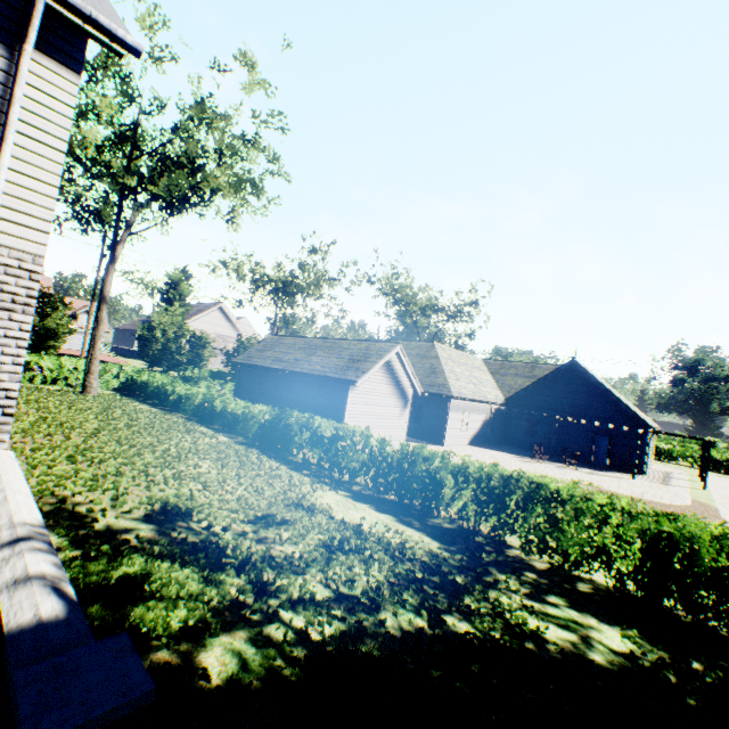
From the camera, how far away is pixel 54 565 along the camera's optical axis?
270cm

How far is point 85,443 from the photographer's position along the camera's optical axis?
851 cm

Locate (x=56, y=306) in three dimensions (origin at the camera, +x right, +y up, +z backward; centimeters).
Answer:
(-2195, 410, -2597)

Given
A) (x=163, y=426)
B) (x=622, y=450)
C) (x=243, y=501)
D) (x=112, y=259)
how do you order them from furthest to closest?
1. (x=622, y=450)
2. (x=112, y=259)
3. (x=163, y=426)
4. (x=243, y=501)

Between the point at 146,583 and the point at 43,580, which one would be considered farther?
the point at 146,583

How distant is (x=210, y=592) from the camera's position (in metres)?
3.92

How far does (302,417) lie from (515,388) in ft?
79.8

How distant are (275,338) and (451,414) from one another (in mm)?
13269

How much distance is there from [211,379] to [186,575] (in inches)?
1184

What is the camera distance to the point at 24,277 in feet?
16.3

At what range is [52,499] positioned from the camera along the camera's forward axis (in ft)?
18.0

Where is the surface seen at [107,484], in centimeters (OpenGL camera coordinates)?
(-451, -211, -641)

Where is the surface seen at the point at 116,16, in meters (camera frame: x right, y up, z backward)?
(-4.34, 6.10, -6.39)

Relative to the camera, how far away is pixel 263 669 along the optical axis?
126 inches

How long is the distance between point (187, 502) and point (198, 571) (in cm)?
262

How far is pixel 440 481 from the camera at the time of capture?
9961mm

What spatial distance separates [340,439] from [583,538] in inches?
295

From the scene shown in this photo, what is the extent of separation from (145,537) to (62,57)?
21.8 feet

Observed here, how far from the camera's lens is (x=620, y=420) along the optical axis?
1046 inches

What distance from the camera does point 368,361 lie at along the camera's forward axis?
17953 millimetres

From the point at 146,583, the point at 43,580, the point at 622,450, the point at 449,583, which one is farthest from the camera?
the point at 622,450

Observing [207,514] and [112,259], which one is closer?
[207,514]
